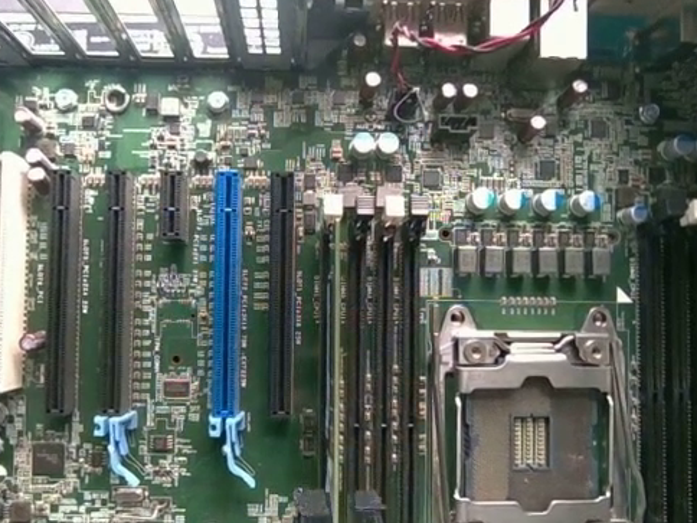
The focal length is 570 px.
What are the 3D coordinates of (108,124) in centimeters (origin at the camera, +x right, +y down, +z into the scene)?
(-9.4, -5.4, 21.8)

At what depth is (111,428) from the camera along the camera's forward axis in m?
0.192

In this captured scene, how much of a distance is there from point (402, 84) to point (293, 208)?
5.9cm

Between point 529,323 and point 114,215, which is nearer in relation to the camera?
point 114,215

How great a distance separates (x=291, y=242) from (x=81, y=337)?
0.089 meters

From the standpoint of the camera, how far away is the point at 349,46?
0.744 feet

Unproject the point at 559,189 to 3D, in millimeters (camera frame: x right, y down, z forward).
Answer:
(84, -28, 233)

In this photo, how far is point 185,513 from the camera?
0.206 m

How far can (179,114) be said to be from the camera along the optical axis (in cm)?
22.1

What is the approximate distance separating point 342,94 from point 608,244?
0.399 ft

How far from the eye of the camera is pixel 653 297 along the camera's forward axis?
9.04 inches

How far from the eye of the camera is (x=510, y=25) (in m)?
0.206

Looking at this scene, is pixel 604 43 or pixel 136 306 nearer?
pixel 136 306

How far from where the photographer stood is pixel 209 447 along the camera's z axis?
0.210 m

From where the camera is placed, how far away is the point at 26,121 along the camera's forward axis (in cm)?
20.5

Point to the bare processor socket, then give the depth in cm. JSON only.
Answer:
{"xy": [529, 432], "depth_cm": 22.1}

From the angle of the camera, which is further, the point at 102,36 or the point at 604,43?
the point at 604,43

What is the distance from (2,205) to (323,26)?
0.137m
